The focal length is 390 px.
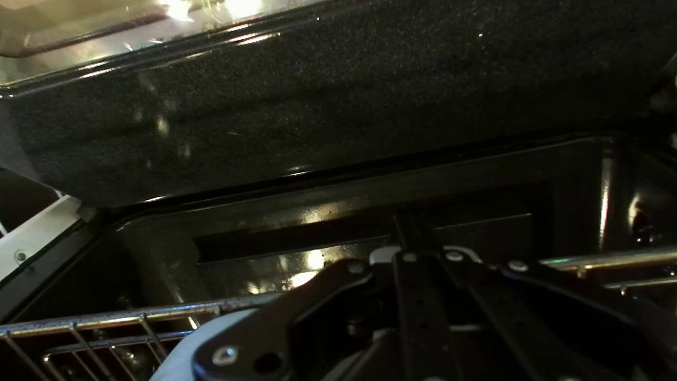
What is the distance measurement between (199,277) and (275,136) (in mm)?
281

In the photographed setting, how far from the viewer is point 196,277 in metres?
0.528

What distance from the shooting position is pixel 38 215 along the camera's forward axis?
0.478m

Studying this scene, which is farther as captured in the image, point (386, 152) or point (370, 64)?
point (386, 152)

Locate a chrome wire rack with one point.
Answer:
(113,320)

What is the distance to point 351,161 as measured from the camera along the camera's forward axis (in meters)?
0.394

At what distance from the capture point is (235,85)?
27.7cm

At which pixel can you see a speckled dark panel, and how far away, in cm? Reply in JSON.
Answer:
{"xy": [317, 95], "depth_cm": 29.4}

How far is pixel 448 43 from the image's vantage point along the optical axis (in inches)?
10.03

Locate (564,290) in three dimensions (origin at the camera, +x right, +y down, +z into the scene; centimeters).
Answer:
(6.1, 2.7, 10.7)

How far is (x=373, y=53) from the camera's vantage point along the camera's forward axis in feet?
0.844

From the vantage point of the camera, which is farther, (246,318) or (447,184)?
(447,184)

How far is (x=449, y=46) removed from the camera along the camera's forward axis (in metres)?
0.257

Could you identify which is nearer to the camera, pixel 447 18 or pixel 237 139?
pixel 447 18

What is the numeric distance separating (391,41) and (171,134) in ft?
0.651

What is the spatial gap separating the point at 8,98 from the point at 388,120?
0.280 metres

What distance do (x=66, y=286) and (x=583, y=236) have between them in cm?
57.5

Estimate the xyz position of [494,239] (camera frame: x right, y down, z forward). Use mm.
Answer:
(179, 55, 453)

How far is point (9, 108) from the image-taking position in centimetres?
28.1
